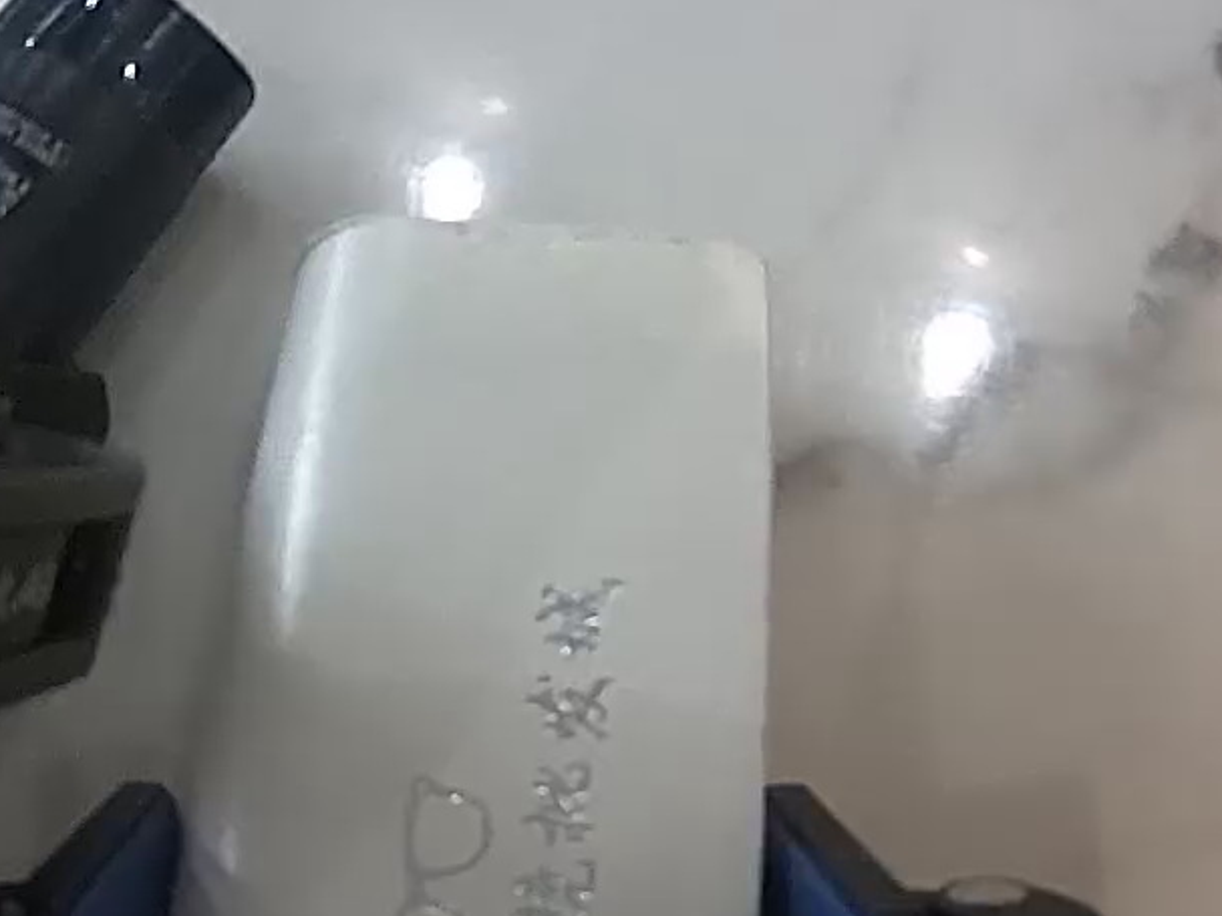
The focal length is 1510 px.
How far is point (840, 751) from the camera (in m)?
0.169
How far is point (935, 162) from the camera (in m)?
0.217
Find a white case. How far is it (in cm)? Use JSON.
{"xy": [472, 794], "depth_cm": 13.4}
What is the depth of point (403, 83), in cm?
22.4
